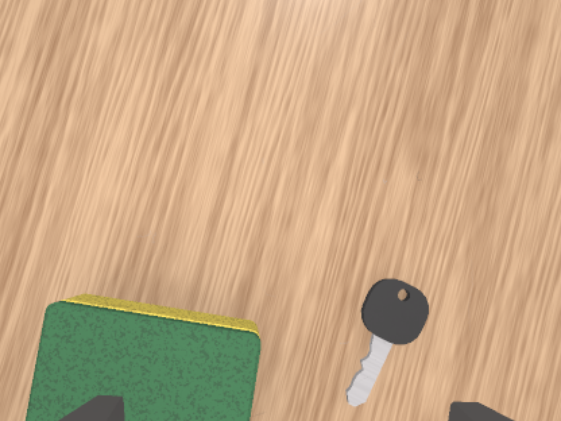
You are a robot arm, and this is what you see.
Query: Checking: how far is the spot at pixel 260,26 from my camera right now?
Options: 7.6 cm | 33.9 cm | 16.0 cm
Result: 16.0 cm
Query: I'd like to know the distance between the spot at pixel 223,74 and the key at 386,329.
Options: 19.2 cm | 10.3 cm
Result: 10.3 cm
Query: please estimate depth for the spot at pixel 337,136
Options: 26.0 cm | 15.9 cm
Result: 15.9 cm
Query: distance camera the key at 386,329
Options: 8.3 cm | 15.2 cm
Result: 15.2 cm
